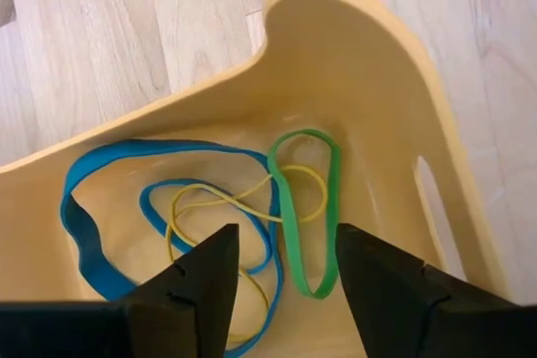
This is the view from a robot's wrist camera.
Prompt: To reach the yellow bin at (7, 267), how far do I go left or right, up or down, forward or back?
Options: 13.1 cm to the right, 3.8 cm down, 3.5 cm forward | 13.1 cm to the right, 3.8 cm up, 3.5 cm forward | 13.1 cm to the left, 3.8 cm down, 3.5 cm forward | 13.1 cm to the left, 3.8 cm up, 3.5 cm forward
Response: 13.1 cm to the left, 3.8 cm down, 3.5 cm forward

